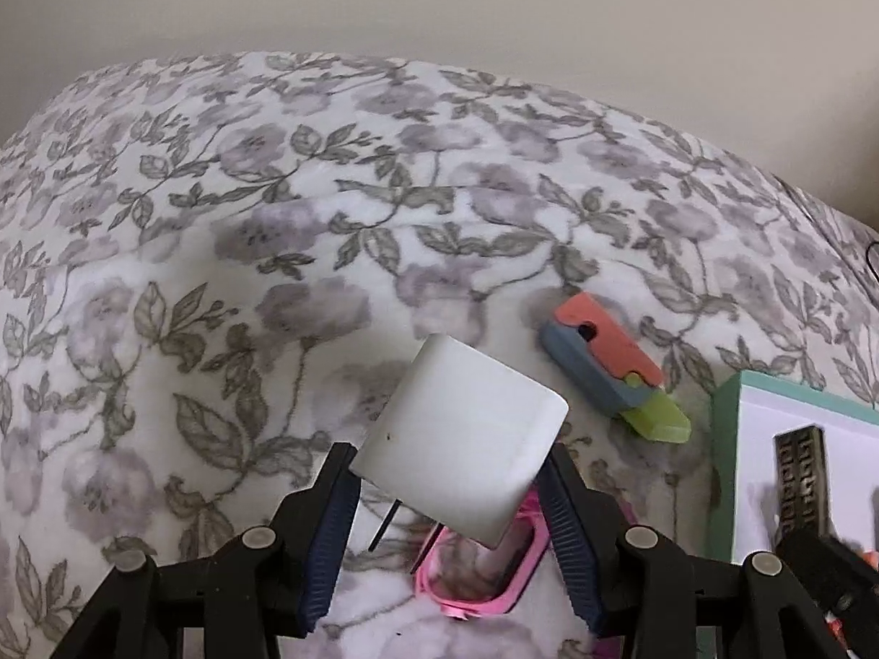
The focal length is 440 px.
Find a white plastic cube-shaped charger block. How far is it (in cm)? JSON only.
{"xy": [468, 429], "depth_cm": 10.5}
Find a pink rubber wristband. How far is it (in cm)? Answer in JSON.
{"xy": [483, 574], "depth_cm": 18.7}
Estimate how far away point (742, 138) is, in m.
0.399
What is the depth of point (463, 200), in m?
0.294
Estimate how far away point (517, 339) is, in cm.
25.1
